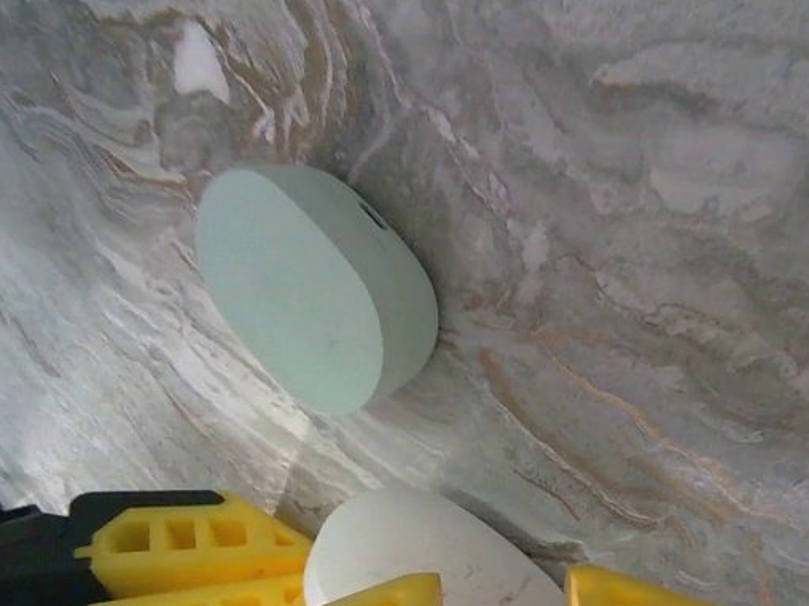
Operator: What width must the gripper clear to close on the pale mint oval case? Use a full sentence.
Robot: The pale mint oval case has a width of 0.058m.
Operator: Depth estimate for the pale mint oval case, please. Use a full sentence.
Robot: The pale mint oval case lies at roughly 0.123m from the camera.
